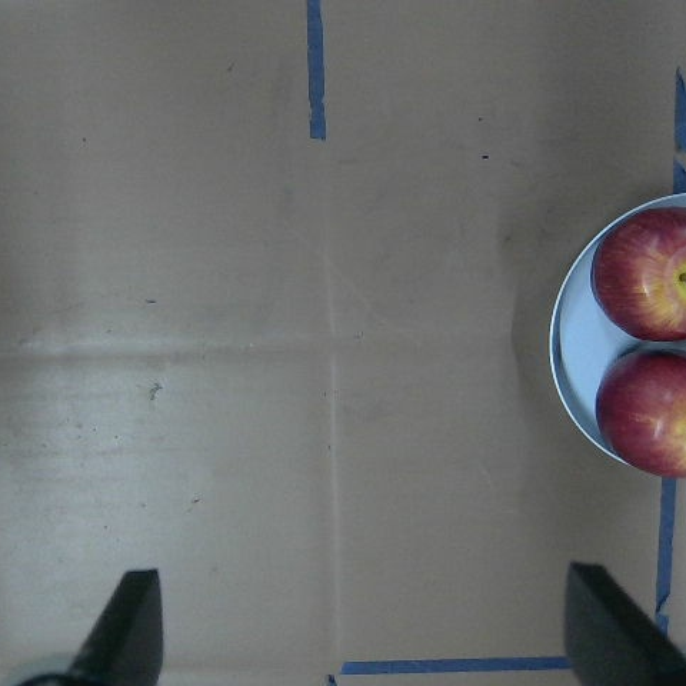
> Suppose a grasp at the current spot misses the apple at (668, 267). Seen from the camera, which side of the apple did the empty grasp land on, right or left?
Left
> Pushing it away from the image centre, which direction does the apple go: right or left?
Right
